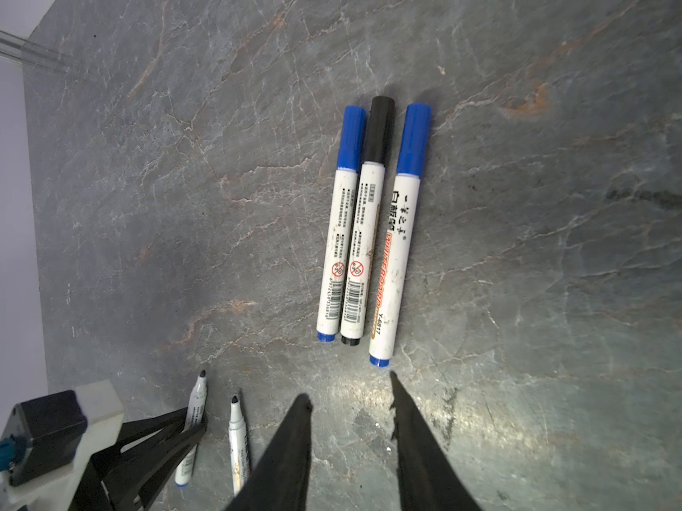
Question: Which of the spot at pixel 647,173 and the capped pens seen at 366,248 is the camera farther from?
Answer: The capped pens seen at 366,248.

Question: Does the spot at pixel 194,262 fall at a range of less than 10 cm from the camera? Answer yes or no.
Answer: No.

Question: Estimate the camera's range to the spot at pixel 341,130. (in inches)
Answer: 7.2 in or so.

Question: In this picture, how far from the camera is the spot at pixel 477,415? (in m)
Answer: Roughly 0.151 m from the viewpoint.

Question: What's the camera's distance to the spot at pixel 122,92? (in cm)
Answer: 34.2 cm.

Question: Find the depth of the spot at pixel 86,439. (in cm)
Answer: Looks like 18.3 cm.

